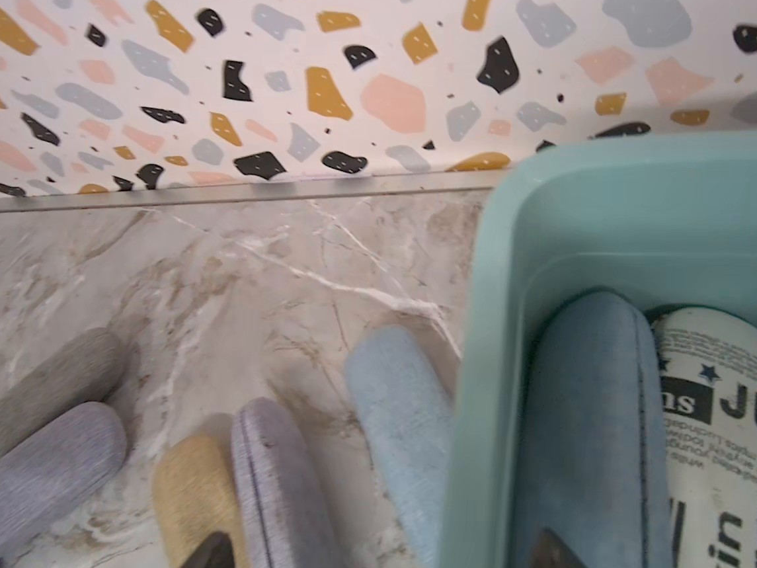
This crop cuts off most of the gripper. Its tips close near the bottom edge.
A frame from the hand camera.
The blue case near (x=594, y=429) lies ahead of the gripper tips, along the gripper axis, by 71 millimetres.
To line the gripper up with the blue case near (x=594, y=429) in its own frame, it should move 81 millimetres to the right and 29 millimetres down.
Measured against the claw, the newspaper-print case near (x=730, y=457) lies right.
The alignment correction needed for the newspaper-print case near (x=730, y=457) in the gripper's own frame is 136 millimetres to the right and 41 millimetres down.
